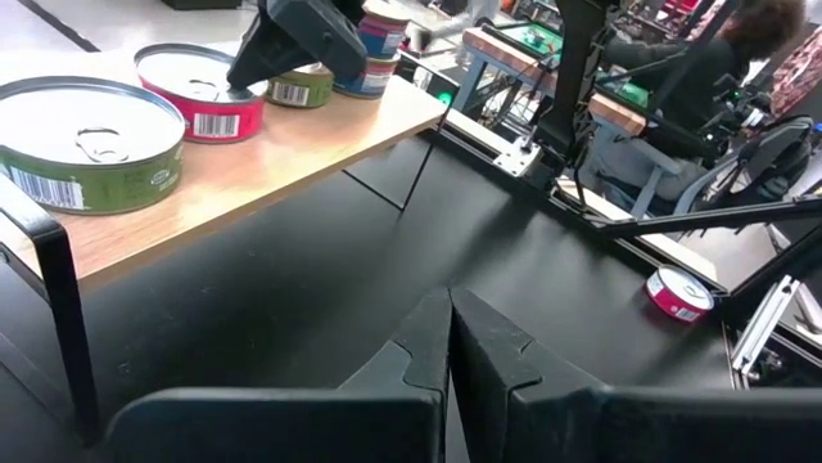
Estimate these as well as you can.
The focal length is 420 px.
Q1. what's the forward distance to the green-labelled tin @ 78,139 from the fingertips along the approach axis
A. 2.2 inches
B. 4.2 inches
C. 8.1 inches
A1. B

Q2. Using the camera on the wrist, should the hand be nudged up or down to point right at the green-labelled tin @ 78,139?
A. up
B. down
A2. A

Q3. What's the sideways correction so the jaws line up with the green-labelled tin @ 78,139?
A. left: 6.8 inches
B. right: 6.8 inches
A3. A

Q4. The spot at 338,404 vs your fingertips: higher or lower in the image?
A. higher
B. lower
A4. B

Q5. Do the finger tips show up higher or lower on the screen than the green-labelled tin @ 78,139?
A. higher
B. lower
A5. B

